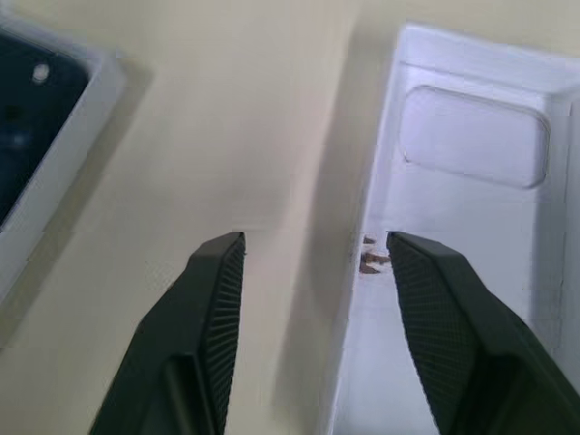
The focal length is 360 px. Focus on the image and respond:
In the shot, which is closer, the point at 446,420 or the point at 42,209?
the point at 446,420

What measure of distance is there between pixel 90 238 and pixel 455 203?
0.158 meters

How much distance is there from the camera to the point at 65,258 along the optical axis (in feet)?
0.475

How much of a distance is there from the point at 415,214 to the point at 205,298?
0.383 feet

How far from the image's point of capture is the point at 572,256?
0.505ft

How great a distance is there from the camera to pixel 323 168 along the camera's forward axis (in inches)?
6.28

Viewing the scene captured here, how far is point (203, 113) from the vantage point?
0.533 ft

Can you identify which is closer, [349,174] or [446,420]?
[446,420]

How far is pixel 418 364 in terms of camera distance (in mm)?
79

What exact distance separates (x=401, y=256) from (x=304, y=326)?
0.061 m

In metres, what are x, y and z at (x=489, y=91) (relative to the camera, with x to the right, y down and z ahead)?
(0.100, -0.062, 0.173)

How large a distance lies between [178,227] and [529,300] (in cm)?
15.2

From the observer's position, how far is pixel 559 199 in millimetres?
163

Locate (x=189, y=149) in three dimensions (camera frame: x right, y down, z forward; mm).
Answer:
(-42, -30, 159)

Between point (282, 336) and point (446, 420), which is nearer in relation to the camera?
point (446, 420)

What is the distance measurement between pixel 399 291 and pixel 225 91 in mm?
119

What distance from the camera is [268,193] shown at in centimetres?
15.6

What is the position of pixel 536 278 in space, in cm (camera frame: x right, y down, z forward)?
(10.9, 2.7, 15.3)

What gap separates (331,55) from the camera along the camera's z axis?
6.70 inches

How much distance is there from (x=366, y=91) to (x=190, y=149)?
0.280ft

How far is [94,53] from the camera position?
6.33 inches
